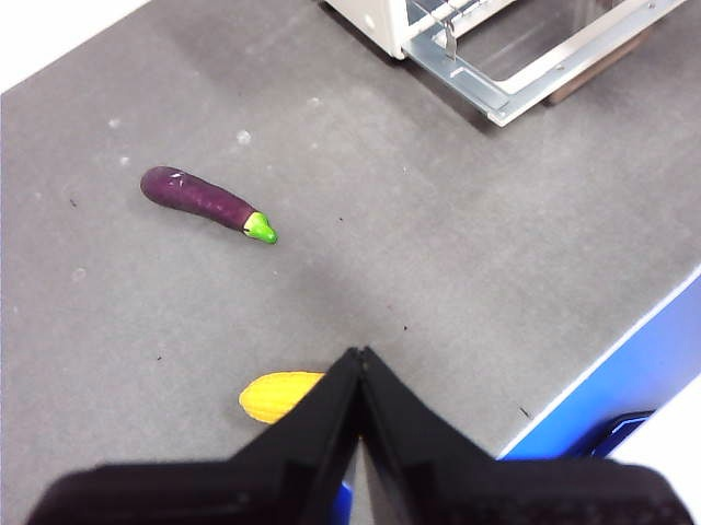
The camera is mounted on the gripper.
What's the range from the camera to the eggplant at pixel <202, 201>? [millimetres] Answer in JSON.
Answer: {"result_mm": 502}
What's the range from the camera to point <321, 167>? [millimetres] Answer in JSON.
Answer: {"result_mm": 538}
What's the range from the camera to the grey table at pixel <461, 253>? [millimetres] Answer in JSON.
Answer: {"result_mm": 461}
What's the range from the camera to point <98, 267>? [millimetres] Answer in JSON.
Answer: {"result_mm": 535}
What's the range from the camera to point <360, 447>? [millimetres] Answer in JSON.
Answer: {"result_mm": 124}
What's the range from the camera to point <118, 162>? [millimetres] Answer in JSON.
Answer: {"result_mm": 601}
